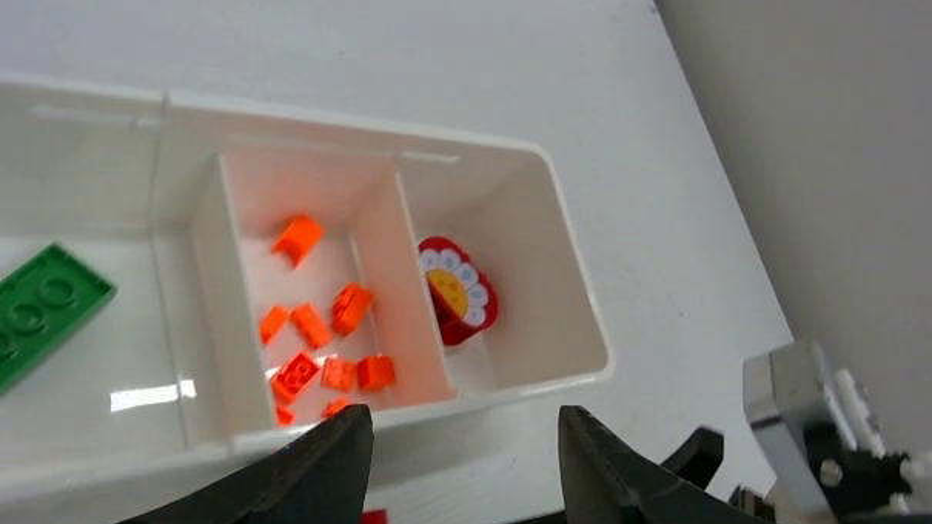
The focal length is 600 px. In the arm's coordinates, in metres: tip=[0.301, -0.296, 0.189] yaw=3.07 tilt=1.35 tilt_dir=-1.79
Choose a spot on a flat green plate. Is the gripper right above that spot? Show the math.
Flat green plate: pixel (46, 310)
Where the gripper would land: (276, 515)
Error right in the picture ≈ -0.111 m
Error up in the picture ≈ 0.075 m
Picture right, in the arm's axes = (cos(yaw), sin(yaw)) = (cos(3.07), sin(3.07)) = (-0.997, 0.072)
Picture up, in the arm's axes = (-sin(yaw), cos(yaw)) = (-0.072, -0.997)
Move = error right * picture right + error up * picture up = -0.111 * (-0.997, 0.072) + 0.075 * (-0.072, -0.997) = (0.105, -0.083) m
New position = tip + move = (0.301, -0.296) + (0.105, -0.083) = (0.406, -0.379) m
Length of the move = sqrt(0.105^2 + (-0.083)^2) = 0.134 m
Lined up (within 0.02 m)? 0.134 >= 0.02, so no
